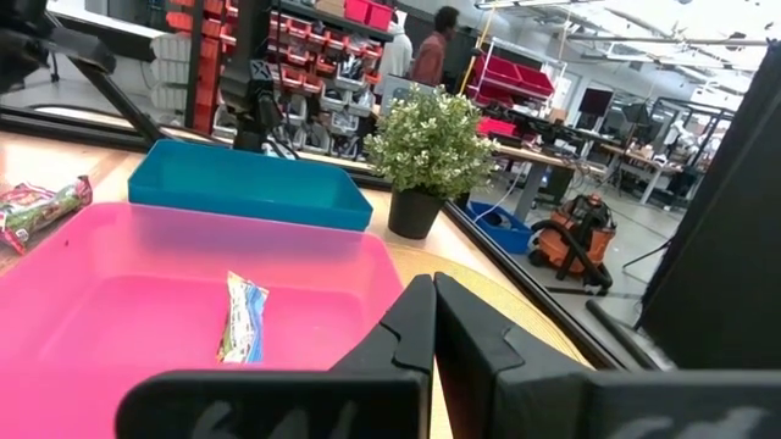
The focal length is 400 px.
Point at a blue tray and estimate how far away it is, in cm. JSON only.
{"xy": [190, 176], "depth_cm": 53.5}
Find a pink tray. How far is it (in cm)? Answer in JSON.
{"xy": [115, 293], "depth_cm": 32.4}
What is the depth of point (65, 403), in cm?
23.0
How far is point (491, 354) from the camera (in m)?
0.063
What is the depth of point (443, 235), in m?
0.644
